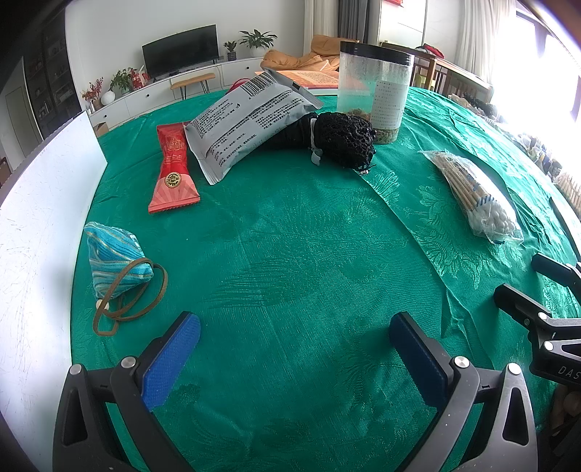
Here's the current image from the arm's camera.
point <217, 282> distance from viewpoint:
12.6 cm.
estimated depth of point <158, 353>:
6.9 cm.
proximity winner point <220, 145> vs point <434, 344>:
Point <434, 344>.
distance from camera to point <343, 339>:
10.7 cm.
